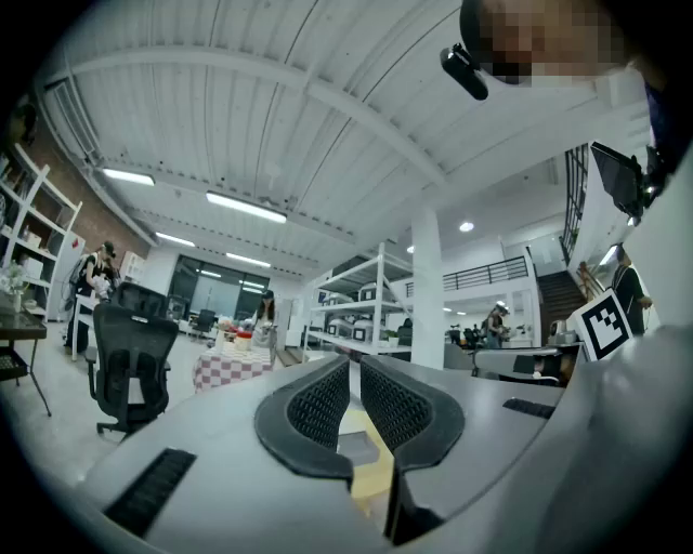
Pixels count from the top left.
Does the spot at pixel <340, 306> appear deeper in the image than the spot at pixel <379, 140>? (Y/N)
Y
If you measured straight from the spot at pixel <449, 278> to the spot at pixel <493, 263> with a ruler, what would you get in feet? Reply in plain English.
The distance is about 6.5 ft.
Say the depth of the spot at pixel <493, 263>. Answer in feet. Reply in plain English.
Around 17.4 ft.
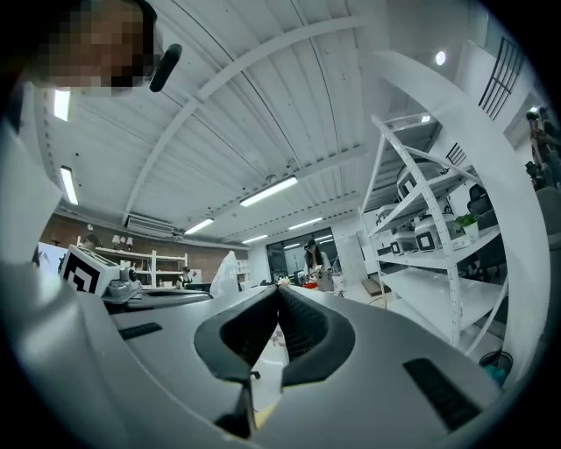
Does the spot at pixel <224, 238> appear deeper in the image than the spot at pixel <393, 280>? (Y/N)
Y
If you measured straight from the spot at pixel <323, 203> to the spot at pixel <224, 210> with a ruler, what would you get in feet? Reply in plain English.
The distance is about 9.8 ft.
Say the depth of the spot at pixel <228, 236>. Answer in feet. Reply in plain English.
Around 17.3 ft.
